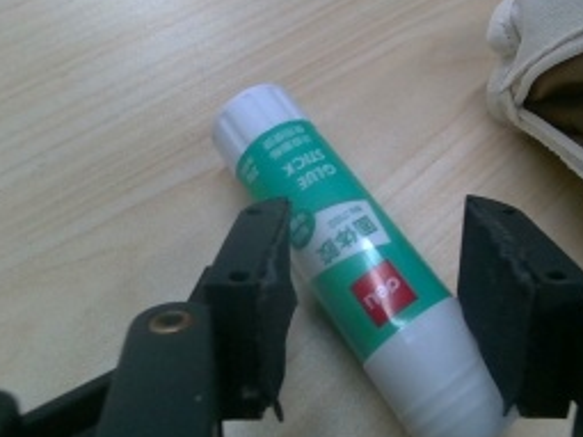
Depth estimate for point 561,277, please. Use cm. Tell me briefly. From the viewpoint of this photo, point 561,277 is 6.8 centimetres away.
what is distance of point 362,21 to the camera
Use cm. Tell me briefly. Along the camera's viewing axis, point 362,21 is 17.7 centimetres out.
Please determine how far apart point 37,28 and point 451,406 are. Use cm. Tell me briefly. The 3D distance between point 37,28 and point 451,406 comes to 17.7 centimetres.
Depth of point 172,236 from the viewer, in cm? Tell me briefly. Relative to the camera, point 172,236 sits at a depth of 13.9 centimetres.
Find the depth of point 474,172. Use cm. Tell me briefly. The z-distance from the camera to point 474,172 is 14.6 centimetres.
